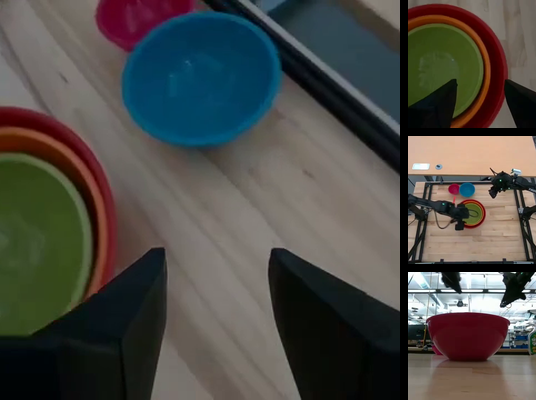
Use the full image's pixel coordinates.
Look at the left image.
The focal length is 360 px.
The separation between the fingertips and the blue bowl at pixel (200, 76) measures 335 mm.
